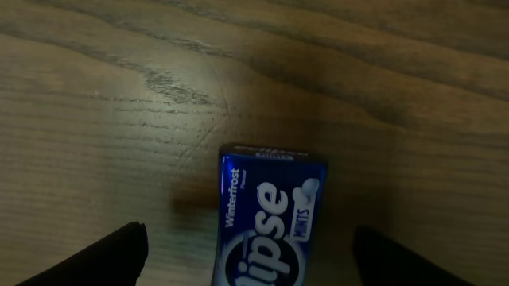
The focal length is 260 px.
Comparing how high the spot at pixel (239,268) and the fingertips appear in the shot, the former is lower.
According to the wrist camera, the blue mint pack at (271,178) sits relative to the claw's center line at 2 cm up.
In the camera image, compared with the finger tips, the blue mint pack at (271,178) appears higher.
